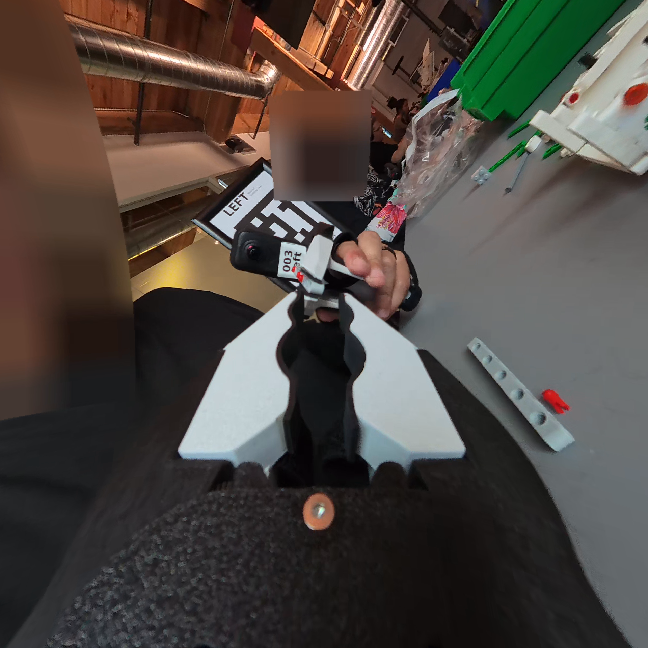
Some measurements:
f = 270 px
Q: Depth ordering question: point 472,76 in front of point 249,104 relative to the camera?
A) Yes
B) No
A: A
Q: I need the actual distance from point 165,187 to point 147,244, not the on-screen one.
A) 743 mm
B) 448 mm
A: A
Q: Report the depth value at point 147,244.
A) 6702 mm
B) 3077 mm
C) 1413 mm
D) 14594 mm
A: B
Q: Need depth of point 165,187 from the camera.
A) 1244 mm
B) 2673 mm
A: B
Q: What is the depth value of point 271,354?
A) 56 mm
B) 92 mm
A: B
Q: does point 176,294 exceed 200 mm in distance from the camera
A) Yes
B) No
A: A
